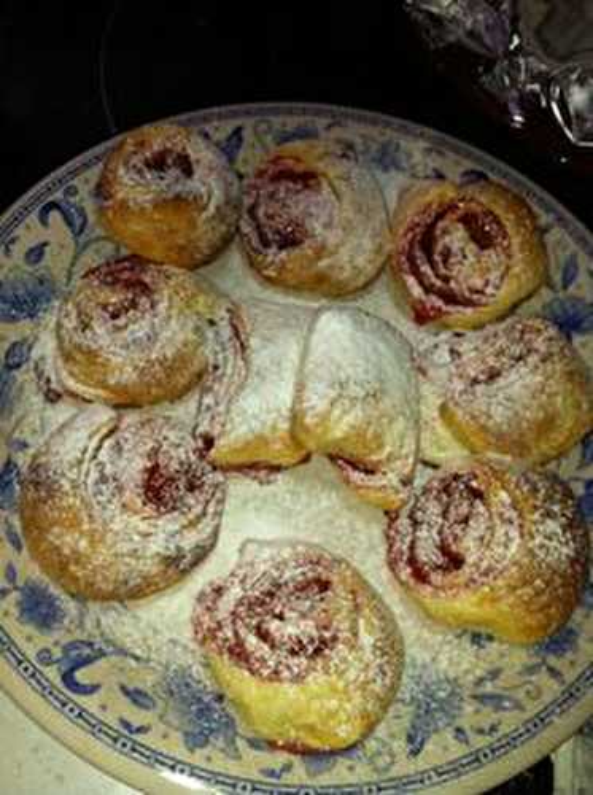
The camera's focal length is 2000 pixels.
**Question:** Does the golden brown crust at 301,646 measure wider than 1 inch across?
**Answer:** Yes.

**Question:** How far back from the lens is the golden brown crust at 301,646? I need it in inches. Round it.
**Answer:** Seen from the camera, the golden brown crust at 301,646 lies at a depth of 26 inches.

